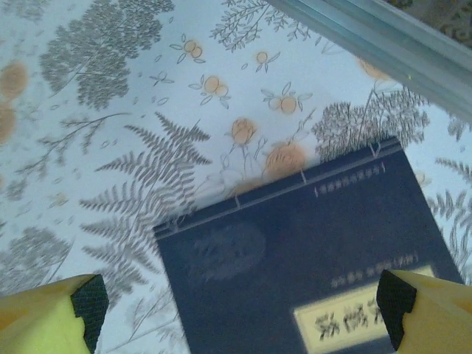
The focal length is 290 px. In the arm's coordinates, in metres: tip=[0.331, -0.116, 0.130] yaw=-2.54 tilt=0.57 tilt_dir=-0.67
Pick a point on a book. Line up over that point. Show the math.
Book: pixel (294, 251)
Going straight down, the gripper lands at: (268, 243)
Offset right in the image ≈ 0.017 m
Offset up in the image ≈ -0.005 m
Image right, in the arm's axes = (cos(yaw), sin(yaw)) = (cos(-2.54), sin(-2.54)) = (-0.824, -0.566)
Image up, in the arm's axes = (-sin(yaw), cos(yaw)) = (0.566, -0.824)
Move = offset right × image right + offset up × image up = 0.017 × (-0.824, -0.566) + (-0.005) × (0.566, -0.824) = (-0.017, -0.006) m
Goal = tip + move = (0.331, -0.116) + (-0.017, -0.006) = (0.314, -0.122) m
Length of the move = √((-0.017)² + (-0.006)²) = 0.018 m
Lined up to begin with (within 0.02 m)? 0.018 < 0.02, so yes
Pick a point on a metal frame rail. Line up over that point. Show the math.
Metal frame rail: pixel (384, 37)
Going straight down, the gripper lands at: (268, 243)
Offset right in the image ≈ 0.089 m
Offset up in the image ≈ 0.146 m
Image right, in the arm's axes = (cos(yaw), sin(yaw)) = (cos(-2.54), sin(-2.54)) = (-0.824, -0.566)
Image up, in the arm's axes = (-sin(yaw), cos(yaw)) = (0.566, -0.824)
Move = offset right × image right + offset up × image up = 0.089 × (-0.824, -0.566) + 0.146 × (0.566, -0.824) = (0.009, -0.171) m
Goal = tip + move = (0.331, -0.116) + (0.009, -0.171) = (0.340, -0.287) m
Length of the move = √(0.009² + (-0.171)²) = 0.171 m
Lined up to begin with (within 0.02 m)? 0.171 ≥ 0.02, so no
